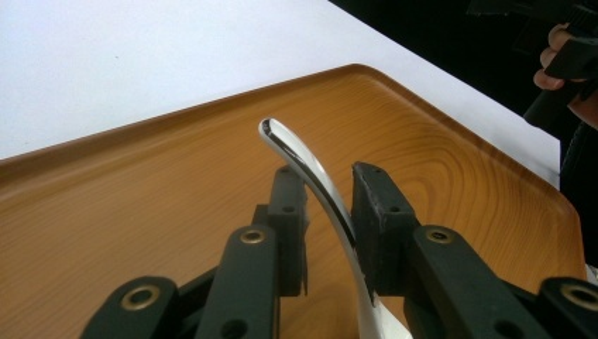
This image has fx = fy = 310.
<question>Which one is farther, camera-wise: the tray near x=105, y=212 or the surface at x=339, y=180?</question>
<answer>It would be the surface at x=339, y=180.</answer>
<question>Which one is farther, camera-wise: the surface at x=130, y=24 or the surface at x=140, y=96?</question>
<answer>It would be the surface at x=130, y=24.</answer>
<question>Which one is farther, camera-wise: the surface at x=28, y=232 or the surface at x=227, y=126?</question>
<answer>It would be the surface at x=227, y=126.</answer>
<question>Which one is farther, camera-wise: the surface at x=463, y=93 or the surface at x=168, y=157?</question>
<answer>It would be the surface at x=463, y=93.</answer>
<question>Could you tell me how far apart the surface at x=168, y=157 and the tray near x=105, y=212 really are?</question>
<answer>roughly 1.8 inches</answer>
